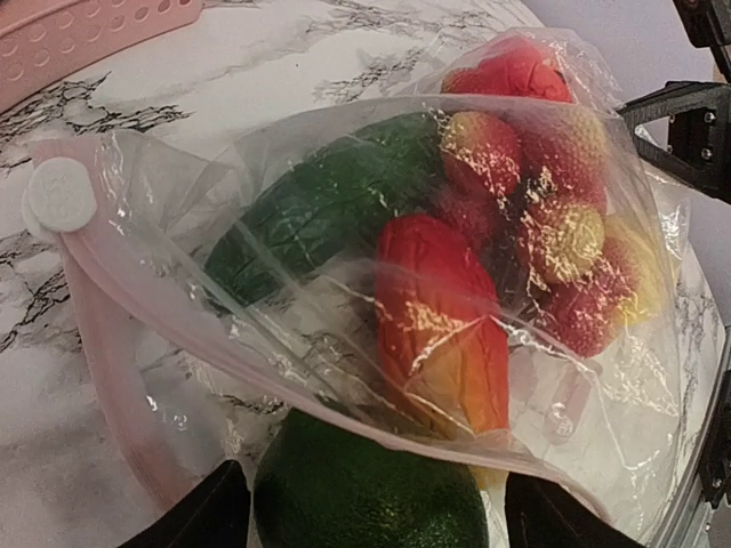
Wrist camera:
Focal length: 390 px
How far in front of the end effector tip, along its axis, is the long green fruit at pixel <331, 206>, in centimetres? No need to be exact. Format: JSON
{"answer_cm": 7}
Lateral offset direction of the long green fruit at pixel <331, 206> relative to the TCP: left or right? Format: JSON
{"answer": "left"}
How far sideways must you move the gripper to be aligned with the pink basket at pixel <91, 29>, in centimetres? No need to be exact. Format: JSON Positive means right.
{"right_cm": -14}
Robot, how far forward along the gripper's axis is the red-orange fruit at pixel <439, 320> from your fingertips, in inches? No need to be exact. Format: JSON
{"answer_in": 2}
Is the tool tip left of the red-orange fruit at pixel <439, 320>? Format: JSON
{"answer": true}
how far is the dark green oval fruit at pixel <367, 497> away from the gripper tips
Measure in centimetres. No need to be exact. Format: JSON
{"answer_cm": 1}
